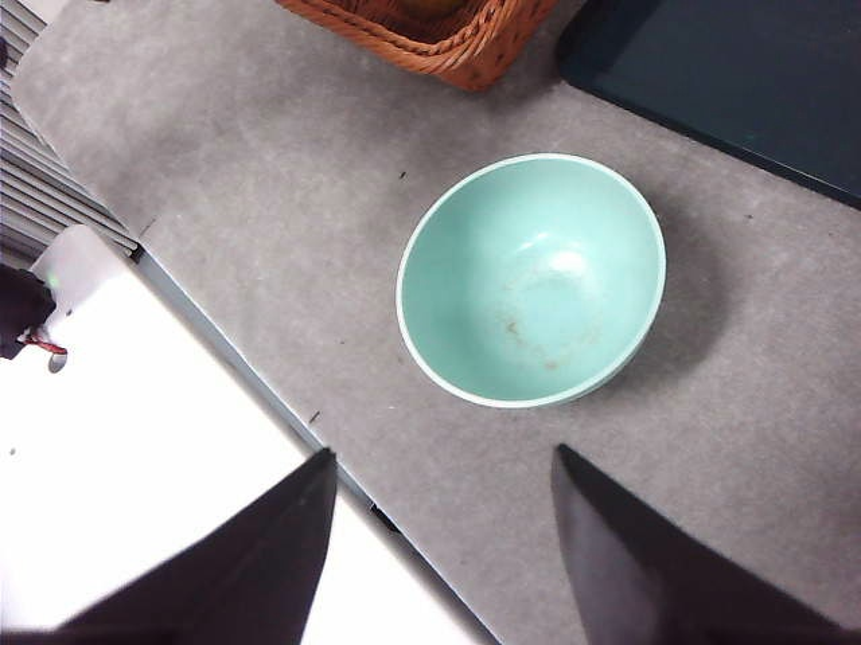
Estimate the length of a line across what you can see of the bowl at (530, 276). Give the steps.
Actual span: about 12.0 cm
Edges: (396, 295), (665, 266)
Apparent span = sqrt((665 - 396)^2 + (295 - 266)^2) = 271 px
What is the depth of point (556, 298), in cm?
31.2
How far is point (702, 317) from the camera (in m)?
0.285
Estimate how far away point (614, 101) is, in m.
0.339
